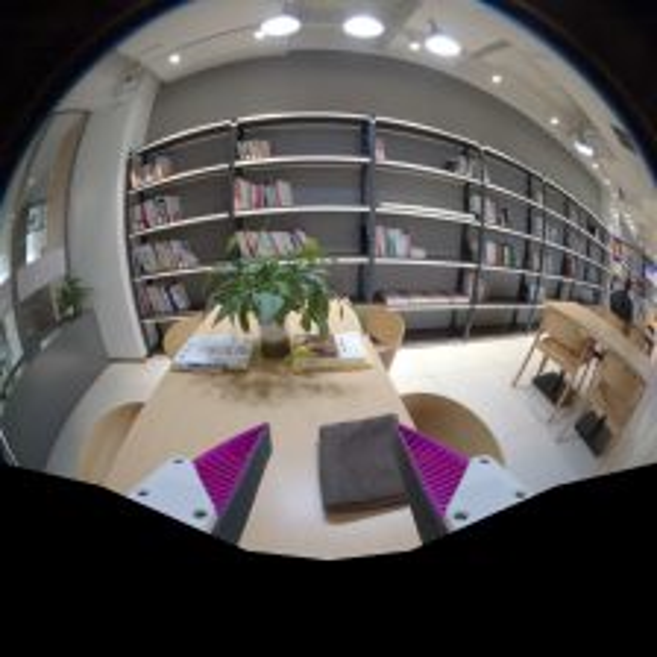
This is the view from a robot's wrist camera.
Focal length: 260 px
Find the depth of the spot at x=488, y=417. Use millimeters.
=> 1444 millimeters
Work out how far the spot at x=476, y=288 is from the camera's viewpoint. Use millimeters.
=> 2163 millimeters
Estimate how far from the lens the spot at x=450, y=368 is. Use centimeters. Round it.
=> 203 centimeters
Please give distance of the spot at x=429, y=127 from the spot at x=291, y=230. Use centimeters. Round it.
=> 154 centimeters
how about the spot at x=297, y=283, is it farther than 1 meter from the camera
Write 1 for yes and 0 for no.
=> 0
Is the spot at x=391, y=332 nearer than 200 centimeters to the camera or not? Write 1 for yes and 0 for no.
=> 1
